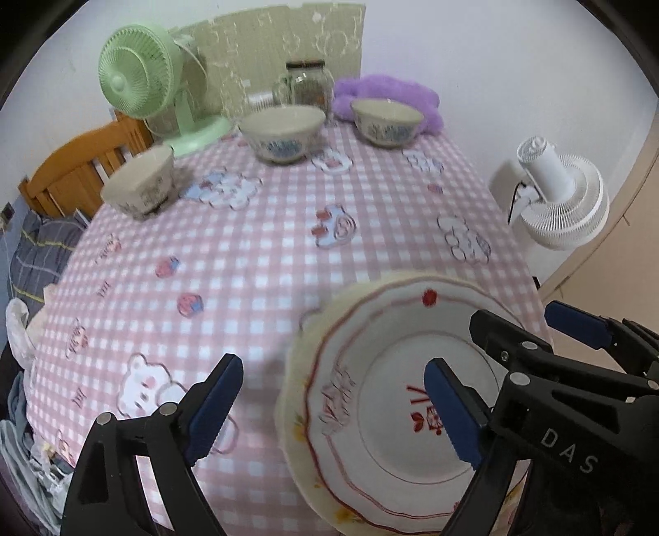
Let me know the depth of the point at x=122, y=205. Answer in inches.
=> 9 in
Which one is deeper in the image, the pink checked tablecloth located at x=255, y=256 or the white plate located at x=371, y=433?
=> the pink checked tablecloth
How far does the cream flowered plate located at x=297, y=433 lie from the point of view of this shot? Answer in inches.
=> 5 in
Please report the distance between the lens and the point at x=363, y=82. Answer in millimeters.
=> 382 mm
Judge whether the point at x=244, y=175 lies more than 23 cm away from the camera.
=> yes
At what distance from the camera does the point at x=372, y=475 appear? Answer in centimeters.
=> 12 cm
